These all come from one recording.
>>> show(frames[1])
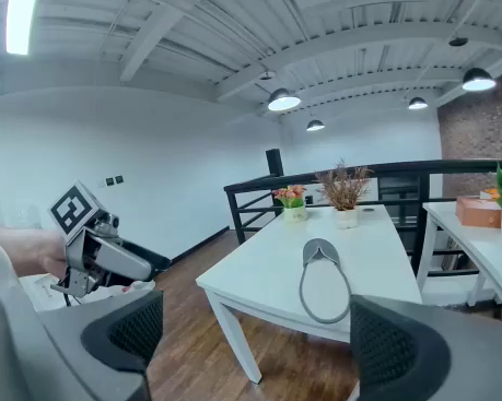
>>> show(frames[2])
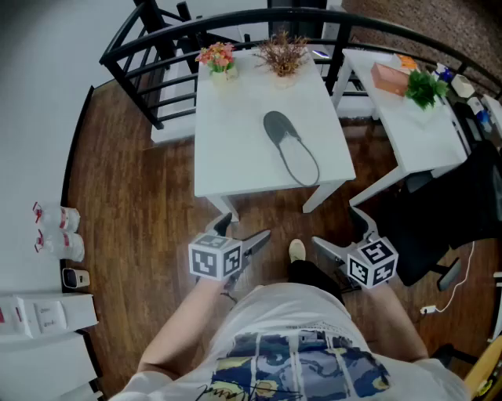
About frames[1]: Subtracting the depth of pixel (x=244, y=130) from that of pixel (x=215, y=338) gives -304.6 cm.
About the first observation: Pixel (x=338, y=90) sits 342.6 cm from the camera.
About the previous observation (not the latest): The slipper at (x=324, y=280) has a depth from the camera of 35.7 cm.
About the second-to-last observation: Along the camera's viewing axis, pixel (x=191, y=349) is 90.0 cm out.
